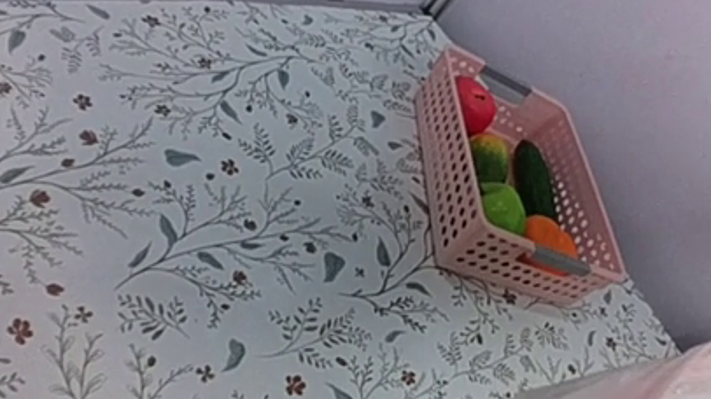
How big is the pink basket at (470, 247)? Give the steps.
Actual size ≈ 32.2 cm
Edges: (454, 48), (543, 300)
Size in the image = sqrt((543 - 454)^2 + (300 - 48)^2) = 267 px
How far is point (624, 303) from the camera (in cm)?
75.4
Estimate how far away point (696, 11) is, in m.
0.743
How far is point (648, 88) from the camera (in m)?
0.807
